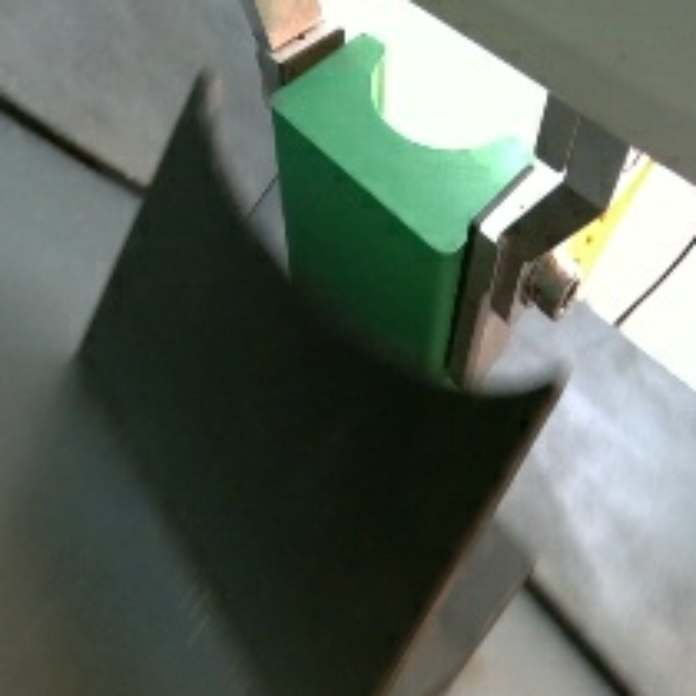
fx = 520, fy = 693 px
<question>Please tell me the depth of the surface at 359,502 as seen from the camera. Measure in inches. Just the number.</question>
<answer>4.1</answer>
<question>Say how far the surface at 18,91 is from the surface at 111,628. Measure in inches. Just the number.</question>
<answer>11.8</answer>
<question>Estimate the distance from the camera to the surface at 551,654. Measure in inches. Just the number.</question>
<answer>9.7</answer>
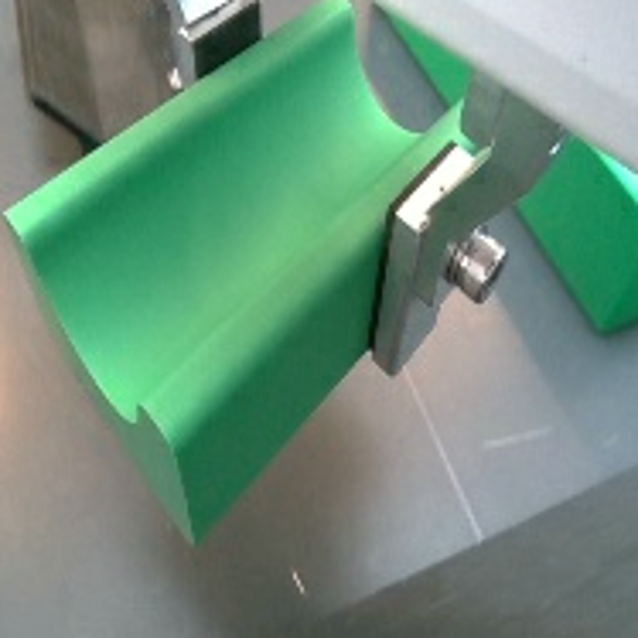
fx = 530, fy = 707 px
<question>Please tell me the depth of the surface at 319,254 as seen from the camera. Measure in inches. Just the number.</question>
<answer>4.6</answer>
<question>Say how far the surface at 377,632 is from the surface at 63,308. Measure in inches. Just the number.</question>
<answer>4.4</answer>
<question>Estimate the distance from the camera to the surface at 179,281. Measure in inches. Just the number.</question>
<answer>5.2</answer>
